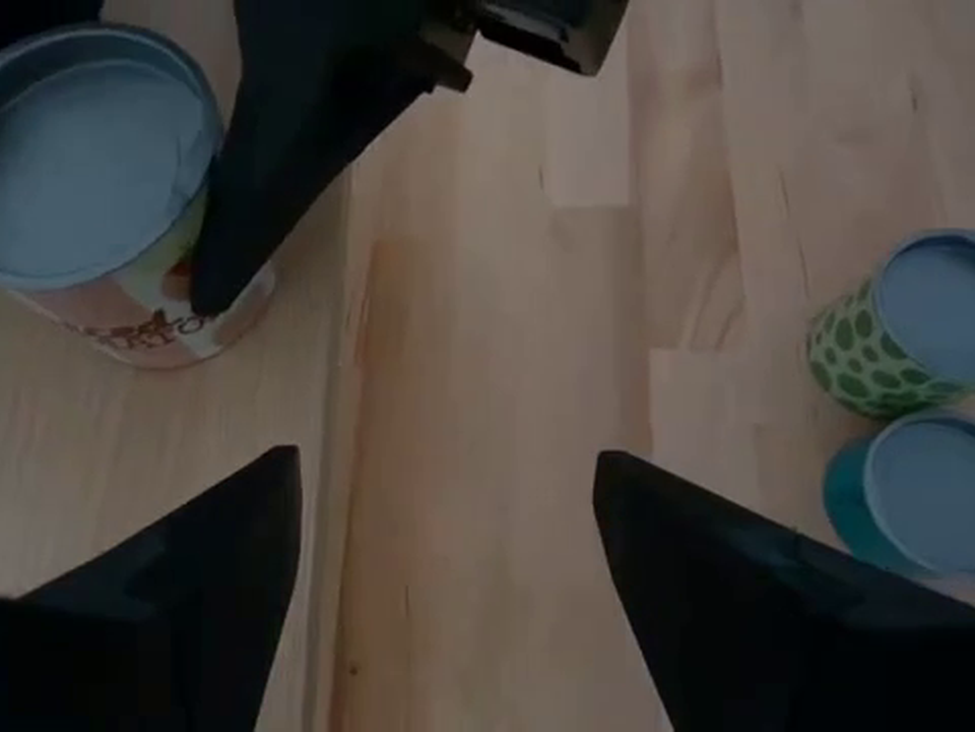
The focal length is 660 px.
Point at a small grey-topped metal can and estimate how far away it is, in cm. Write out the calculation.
Position in the image: (933, 489)
Edge pixels: (936, 411), (936, 576)
Size in the image = 576 − 411 = 165 px
Actual size ≈ 6.4 cm
Depth = focal length × actual size ÷ size in the image = 660 × 6.4 ÷ 165 = 25.6 cm
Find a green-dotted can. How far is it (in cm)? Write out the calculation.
Position in the image: (937, 332)
Edge pixels: (902, 247), (957, 400)
Size in the image = √((957 − 902)² + (400 − 247)²) = 163 px
Actual size ≈ 6.3 cm
Depth = focal length × actual size ÷ size in the image = 660 × 6.3 ÷ 163 = 25.5 cm
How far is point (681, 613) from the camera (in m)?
0.08
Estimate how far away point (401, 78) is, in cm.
14.3
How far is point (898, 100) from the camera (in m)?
0.34
